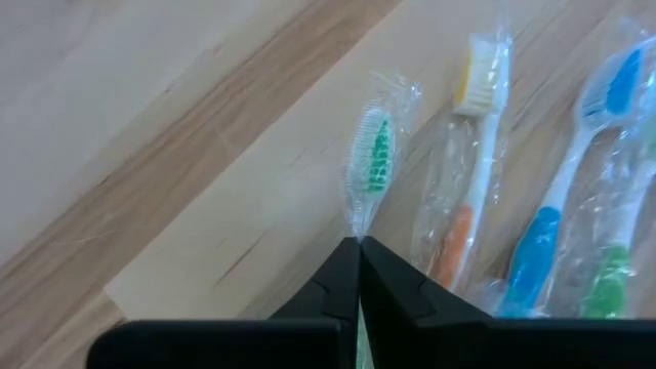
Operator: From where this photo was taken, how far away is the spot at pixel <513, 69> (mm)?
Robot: 133 mm
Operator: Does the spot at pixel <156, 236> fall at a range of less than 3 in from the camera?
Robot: No
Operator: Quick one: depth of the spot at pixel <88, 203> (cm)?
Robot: 13 cm
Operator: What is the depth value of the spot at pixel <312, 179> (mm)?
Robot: 127 mm
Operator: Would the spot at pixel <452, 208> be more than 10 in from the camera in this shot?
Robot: No
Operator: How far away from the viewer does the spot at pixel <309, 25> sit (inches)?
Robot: 5 in
